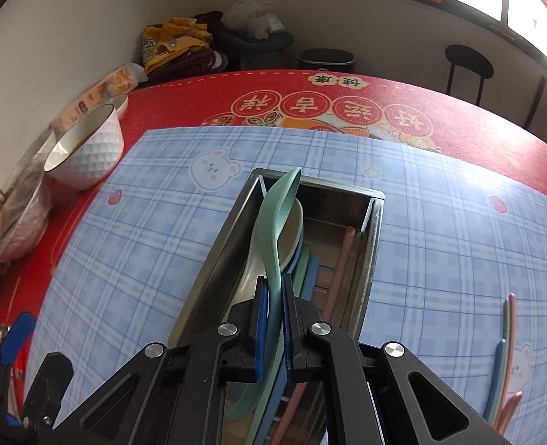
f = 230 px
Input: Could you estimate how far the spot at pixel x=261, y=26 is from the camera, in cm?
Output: approximately 63.1 cm
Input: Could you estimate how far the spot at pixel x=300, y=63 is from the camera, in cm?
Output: approximately 76.8 cm
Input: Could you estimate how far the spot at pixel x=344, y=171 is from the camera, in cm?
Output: approximately 21.4 cm
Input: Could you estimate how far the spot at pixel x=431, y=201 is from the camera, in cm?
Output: approximately 18.3 cm
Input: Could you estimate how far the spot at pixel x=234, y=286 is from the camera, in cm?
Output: approximately 16.3 cm
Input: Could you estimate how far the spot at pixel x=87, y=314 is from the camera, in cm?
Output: approximately 16.3 cm
